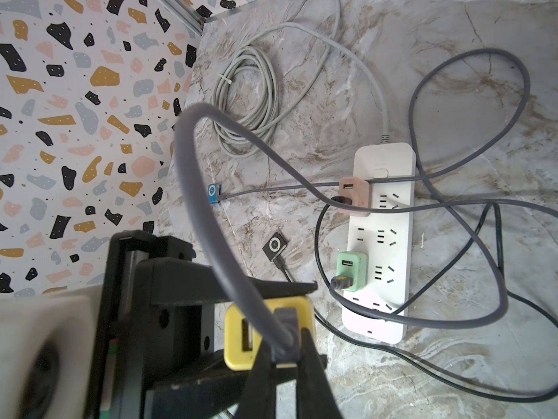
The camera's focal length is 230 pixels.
Quick one: depth of the green charger seen at (351,270), in inches? Answer: 10 inches from the camera.
Depth estimate for the dark lead seen at (279,262), please. I need it in inches. Answer: Looks like 16 inches.
Depth to the wall seen at (66,145), please. I need it in inches. Answer: Around 21 inches.
What's the camera's distance to the surface at (386,176), in inches? Answer: 12 inches or so.
